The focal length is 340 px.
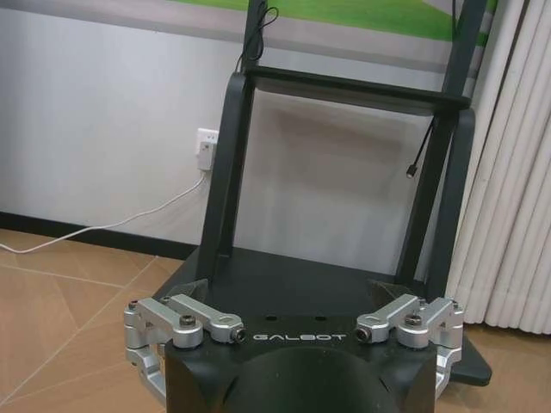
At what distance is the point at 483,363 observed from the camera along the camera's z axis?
0.663 metres

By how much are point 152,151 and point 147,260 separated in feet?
1.135

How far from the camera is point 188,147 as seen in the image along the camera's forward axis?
1.037 m

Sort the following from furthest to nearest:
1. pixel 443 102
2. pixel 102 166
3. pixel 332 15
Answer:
pixel 102 166
pixel 332 15
pixel 443 102

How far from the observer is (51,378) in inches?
22.64

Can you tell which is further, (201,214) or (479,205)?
(201,214)

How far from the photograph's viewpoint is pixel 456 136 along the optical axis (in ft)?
2.415

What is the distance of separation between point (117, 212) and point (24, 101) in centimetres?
43.8

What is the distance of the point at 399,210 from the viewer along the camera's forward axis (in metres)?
1.040

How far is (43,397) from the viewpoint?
53.7cm

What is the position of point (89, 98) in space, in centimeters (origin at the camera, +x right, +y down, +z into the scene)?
(-55.9, -33.9, 102.3)

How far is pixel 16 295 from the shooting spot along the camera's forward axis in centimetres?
78.9

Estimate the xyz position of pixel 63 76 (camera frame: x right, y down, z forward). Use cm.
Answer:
(-63.3, -40.4, 101.2)

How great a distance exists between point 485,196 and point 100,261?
3.630ft

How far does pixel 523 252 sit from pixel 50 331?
1161mm

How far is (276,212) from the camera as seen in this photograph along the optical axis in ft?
3.501

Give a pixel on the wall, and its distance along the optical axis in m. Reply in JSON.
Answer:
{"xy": [318, 189], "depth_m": 1.042}

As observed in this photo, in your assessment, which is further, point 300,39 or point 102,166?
point 102,166
